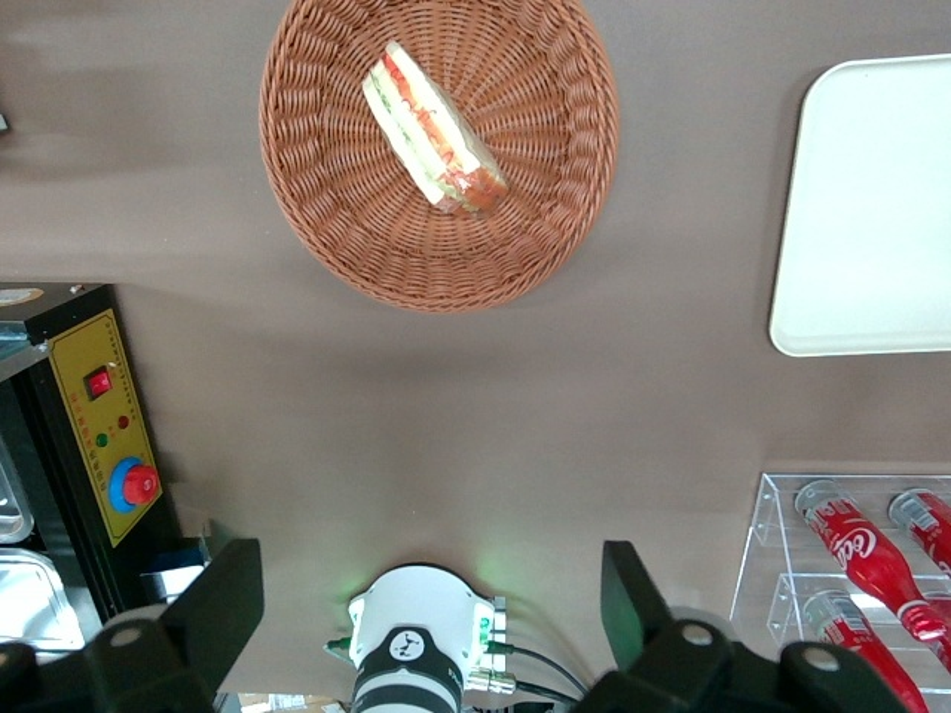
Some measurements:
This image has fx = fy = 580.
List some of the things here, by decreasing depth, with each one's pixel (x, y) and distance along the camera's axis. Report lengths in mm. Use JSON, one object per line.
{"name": "clear plastic bin", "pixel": [783, 563], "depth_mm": 701}
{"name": "red soda bottle", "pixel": [832, 615], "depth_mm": 612}
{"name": "red soda bottle", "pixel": [867, 556], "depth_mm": 572}
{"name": "white rectangular tray", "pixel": [865, 257], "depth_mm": 545}
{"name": "brown wicker basket", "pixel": [534, 79], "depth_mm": 486}
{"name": "wrapped sandwich", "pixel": [439, 150], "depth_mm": 416}

